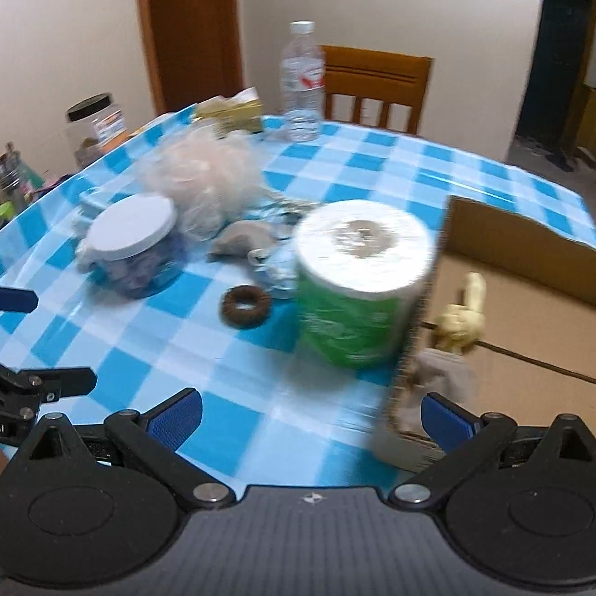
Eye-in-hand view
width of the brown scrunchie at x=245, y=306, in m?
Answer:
0.05
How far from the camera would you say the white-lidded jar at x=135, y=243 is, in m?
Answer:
0.28
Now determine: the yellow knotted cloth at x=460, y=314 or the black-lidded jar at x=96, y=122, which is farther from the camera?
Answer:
black-lidded jar
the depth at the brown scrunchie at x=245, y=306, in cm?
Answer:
32
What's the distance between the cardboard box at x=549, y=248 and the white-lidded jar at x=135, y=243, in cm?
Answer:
42
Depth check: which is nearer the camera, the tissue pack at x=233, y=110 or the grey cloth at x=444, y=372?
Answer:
grey cloth
